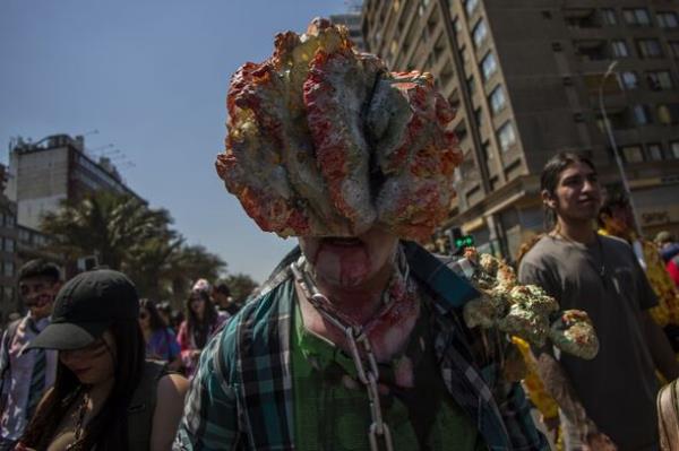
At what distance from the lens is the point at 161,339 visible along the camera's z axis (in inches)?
220

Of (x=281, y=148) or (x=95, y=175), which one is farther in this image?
(x=95, y=175)

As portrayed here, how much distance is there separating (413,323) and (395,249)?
0.19 meters

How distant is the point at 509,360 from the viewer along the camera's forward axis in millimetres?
1195

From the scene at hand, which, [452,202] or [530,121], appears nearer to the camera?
[452,202]

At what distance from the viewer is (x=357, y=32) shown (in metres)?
68.4

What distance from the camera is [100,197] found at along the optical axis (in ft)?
66.6

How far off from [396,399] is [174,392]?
1039 mm

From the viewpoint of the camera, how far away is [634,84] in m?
28.6

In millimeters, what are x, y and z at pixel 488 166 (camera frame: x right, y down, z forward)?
(8771, -3469, 29047)

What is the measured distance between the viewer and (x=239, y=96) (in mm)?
1047

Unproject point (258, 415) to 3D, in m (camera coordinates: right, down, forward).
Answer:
(-0.19, 0.45, 1.16)

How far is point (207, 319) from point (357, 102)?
5.83 metres

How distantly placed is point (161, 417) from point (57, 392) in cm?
55

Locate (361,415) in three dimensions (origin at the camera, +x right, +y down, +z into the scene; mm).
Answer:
(50, 427, 1106)

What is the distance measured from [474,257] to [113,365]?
4.67ft

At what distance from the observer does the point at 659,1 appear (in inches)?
1198

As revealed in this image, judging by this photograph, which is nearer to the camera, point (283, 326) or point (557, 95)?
point (283, 326)

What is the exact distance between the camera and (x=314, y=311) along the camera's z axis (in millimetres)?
1202

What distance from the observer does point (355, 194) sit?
38.7 inches

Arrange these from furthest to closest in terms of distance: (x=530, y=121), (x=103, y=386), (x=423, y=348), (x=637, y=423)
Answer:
(x=530, y=121) → (x=637, y=423) → (x=103, y=386) → (x=423, y=348)

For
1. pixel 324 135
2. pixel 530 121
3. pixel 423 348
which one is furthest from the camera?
pixel 530 121

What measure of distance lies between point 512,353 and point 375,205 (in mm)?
528
